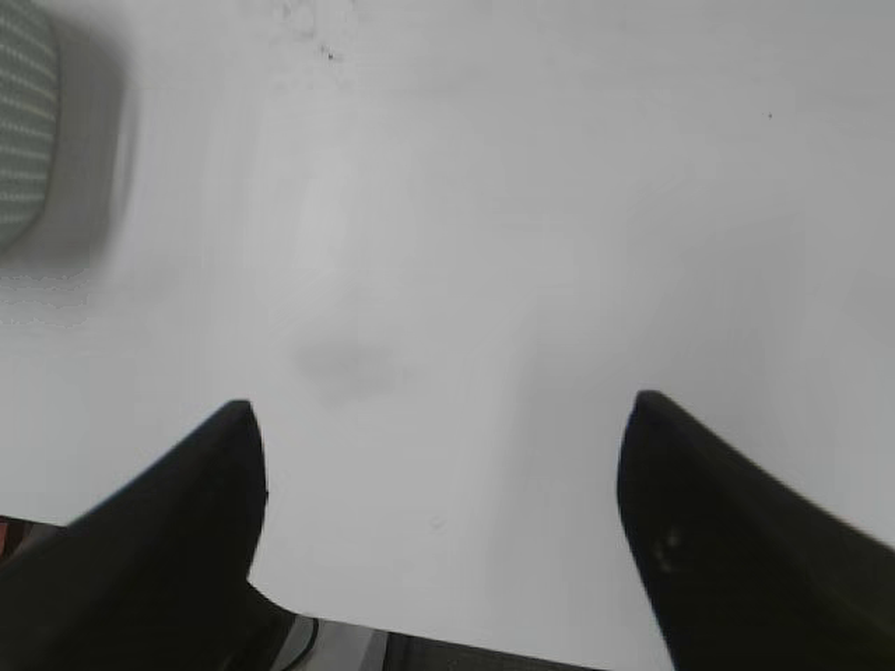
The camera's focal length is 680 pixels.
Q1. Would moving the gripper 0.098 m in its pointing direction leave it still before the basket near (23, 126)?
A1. yes

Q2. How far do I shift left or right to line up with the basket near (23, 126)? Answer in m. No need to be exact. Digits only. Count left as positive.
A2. 0.20

